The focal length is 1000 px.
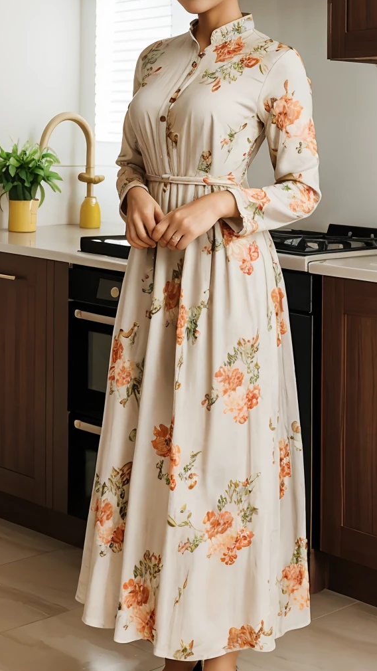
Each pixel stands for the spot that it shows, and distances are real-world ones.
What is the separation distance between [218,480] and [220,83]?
73cm

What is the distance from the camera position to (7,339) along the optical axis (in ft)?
10.2

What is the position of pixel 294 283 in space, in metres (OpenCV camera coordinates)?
(0.26, -0.13, 2.47)

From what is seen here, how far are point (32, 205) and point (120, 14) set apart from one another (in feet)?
2.66

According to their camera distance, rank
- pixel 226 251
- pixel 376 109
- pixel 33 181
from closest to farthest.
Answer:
pixel 226 251 < pixel 376 109 < pixel 33 181

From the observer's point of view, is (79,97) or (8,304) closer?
(8,304)

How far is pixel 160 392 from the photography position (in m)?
1.88

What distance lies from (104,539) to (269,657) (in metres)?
0.66

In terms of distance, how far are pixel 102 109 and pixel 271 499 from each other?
217 centimetres

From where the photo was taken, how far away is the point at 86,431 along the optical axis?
2873 millimetres

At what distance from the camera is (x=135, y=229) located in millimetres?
1850

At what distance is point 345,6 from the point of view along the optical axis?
2529 mm

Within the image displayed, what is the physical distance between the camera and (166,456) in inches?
73.6

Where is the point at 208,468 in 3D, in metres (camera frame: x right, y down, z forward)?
(0.04, 0.24, 1.84)

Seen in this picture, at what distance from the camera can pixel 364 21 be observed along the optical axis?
8.19 feet

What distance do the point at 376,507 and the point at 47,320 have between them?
112 cm

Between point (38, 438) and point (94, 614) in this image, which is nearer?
point (94, 614)

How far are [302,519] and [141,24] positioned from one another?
6.93 ft

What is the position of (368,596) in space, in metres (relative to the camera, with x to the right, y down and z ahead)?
(0.47, 0.68, 2.65)

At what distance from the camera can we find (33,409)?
3.05 metres

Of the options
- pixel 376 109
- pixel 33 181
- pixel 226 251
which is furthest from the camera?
pixel 33 181

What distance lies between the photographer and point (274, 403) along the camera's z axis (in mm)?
1900

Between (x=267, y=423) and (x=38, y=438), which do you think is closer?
(x=267, y=423)
